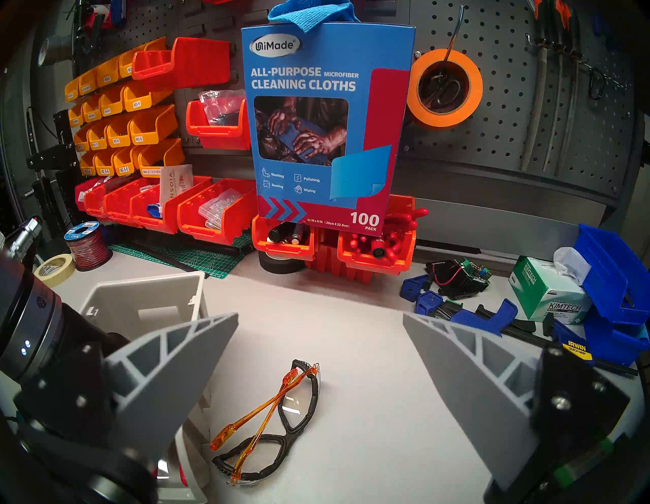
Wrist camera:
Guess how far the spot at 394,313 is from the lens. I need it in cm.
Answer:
42 cm
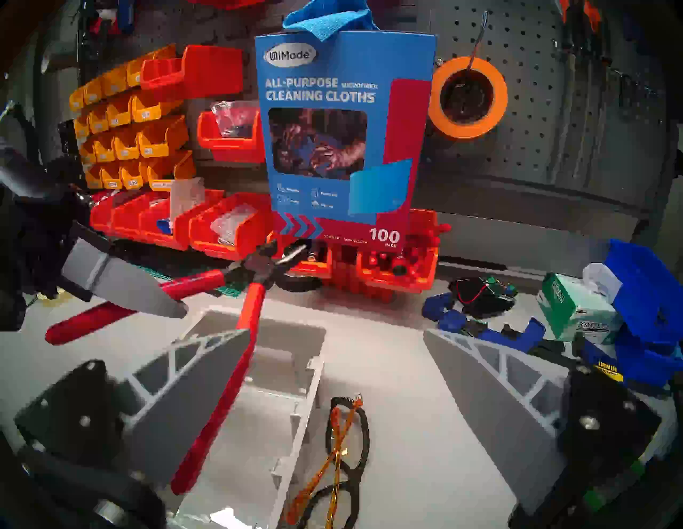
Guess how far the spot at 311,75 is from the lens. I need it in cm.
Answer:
24 cm
